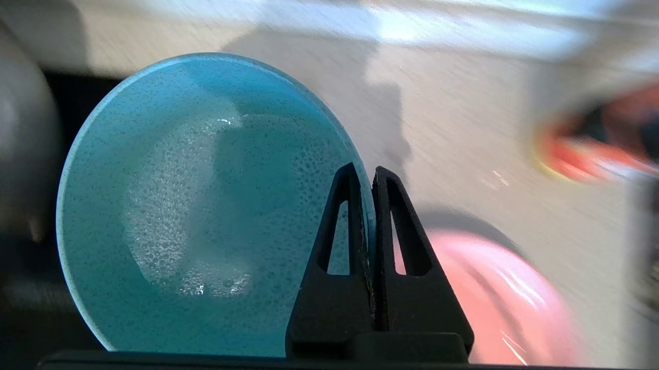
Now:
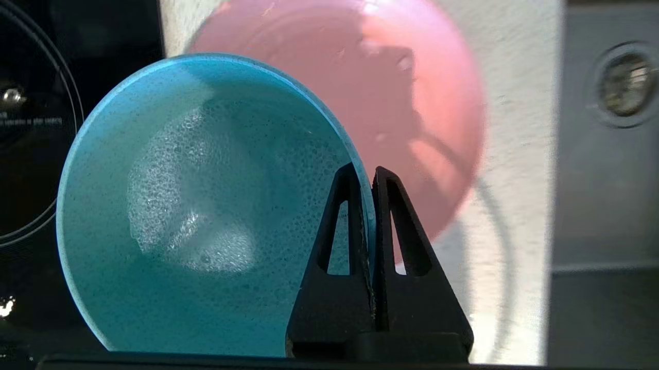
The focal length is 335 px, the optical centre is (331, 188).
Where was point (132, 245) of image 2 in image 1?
moved
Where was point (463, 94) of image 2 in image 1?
[549, 323]
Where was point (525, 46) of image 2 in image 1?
[597, 278]
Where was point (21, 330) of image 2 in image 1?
out of view
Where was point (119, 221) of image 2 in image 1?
moved
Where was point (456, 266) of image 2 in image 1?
out of view
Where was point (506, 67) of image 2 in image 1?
[580, 294]
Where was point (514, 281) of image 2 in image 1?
out of view
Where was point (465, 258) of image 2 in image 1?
out of view
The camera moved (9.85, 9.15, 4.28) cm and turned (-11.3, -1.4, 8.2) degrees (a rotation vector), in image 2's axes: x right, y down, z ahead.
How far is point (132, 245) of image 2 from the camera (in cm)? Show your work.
Match in image 1: it moved, so can't triangulate
Estimated depth ≈ 17.6 cm
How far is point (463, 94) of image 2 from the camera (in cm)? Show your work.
Match in image 1: (549, 323)
Lens distortion: small
Without the rotation = (549, 323) rotated by (11.3, 1.4, -8.2) degrees = (562, 222)
Shift in y = 222 - 94 = 128 px
Pixels from centre = 222 - 188 = 34 px
Depth = (focal length · move down - pixels from centre · move ahead) / shift = (335 · 9.15 - 34 · 4.28) / 128 = (3065.25 - 145.52) / 128 = 2919.73 / 128 = 22.8 cm
